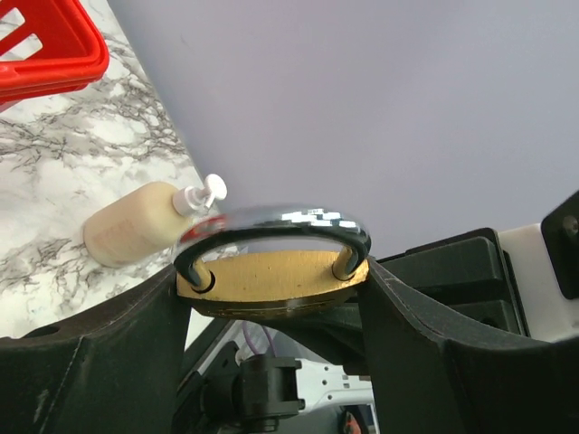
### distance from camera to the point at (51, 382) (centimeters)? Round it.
Roughly 6cm.

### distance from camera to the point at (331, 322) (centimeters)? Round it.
Roughly 17cm.

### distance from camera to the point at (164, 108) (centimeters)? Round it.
Roughly 66cm.

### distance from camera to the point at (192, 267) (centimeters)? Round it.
Roughly 11cm.

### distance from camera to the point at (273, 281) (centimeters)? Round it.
Roughly 12cm.

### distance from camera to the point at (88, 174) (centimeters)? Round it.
Roughly 47cm.

